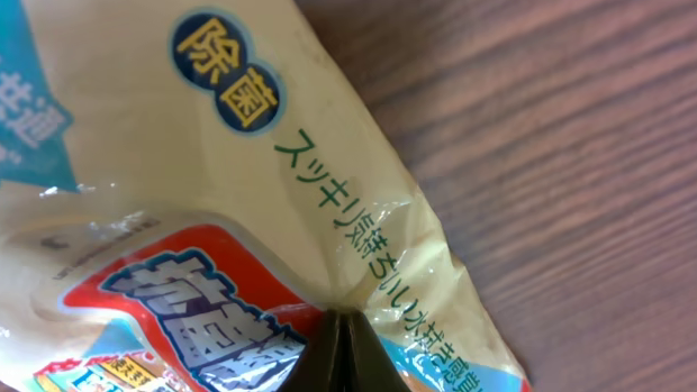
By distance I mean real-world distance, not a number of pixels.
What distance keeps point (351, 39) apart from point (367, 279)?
6.1 centimetres

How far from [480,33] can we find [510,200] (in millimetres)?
51

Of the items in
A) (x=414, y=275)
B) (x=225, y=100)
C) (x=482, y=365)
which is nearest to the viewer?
(x=225, y=100)

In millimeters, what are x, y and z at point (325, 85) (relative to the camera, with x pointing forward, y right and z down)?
(87, -6, -26)

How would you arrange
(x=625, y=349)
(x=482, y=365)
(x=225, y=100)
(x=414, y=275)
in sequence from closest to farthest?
(x=225, y=100) < (x=414, y=275) < (x=482, y=365) < (x=625, y=349)

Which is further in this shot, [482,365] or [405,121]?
[482,365]

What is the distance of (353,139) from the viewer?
0.093 metres

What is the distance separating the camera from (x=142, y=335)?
9.0cm

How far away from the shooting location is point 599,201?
121 mm

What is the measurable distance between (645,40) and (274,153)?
104 millimetres

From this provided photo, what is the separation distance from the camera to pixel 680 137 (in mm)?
115

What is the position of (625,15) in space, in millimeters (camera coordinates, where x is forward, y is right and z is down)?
(96, 73, -47)

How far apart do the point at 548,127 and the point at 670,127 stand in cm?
4.2

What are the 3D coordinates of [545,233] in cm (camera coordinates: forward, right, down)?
(12.3, 6.6, 1.2)

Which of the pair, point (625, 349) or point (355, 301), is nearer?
point (355, 301)

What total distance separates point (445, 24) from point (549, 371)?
14.6 cm

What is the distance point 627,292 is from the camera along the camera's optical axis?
0.141 meters

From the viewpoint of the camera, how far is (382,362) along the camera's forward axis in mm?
66

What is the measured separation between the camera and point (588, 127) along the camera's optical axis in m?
0.108

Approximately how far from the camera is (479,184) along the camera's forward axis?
11.1 centimetres

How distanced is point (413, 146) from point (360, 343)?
0.054 meters

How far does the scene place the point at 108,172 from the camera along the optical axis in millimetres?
84
